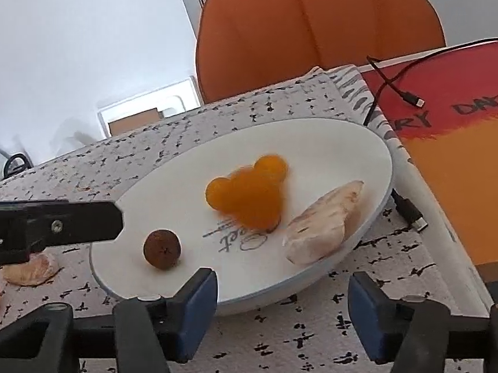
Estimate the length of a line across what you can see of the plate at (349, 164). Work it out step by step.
Physical span ≈ 19.0 cm
Edge pixels: (97, 283), (391, 158)
Apparent span = √((391 − 97)² + (283 − 158)²) = 319 px
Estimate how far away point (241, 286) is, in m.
0.248
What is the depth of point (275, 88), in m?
0.572
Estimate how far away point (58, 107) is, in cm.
180.1
